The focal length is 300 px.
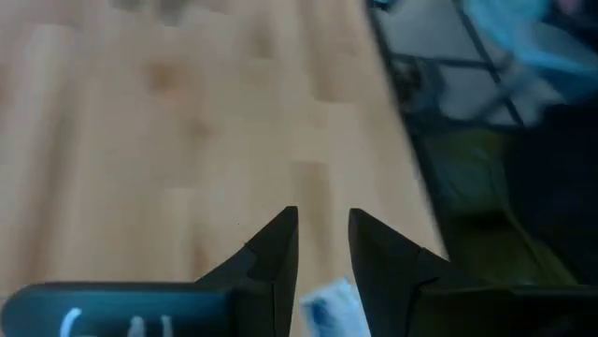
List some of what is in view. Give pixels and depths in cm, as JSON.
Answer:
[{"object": "packet", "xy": [329, 307], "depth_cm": 23.9}]

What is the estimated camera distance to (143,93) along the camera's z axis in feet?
0.897

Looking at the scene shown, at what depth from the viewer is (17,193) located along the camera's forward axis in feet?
0.708

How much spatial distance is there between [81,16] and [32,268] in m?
0.235

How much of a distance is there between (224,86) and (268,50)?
7.2 centimetres

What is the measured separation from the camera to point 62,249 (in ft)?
0.686

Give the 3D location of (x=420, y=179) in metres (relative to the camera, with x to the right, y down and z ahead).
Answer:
(0.123, 0.008, 0.312)

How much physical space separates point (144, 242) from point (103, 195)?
0.050 meters

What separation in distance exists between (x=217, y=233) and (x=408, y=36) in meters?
1.482

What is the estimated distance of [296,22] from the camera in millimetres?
363

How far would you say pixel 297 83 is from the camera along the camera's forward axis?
32.4cm

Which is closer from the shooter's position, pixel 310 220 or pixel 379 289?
pixel 379 289

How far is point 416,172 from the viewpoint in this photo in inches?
12.39

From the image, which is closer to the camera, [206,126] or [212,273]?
[212,273]

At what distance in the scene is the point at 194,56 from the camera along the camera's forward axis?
305 mm

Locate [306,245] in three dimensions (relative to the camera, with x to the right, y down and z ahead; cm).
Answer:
(0.4, 6.2, 25.4)

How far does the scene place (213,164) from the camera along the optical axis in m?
0.263
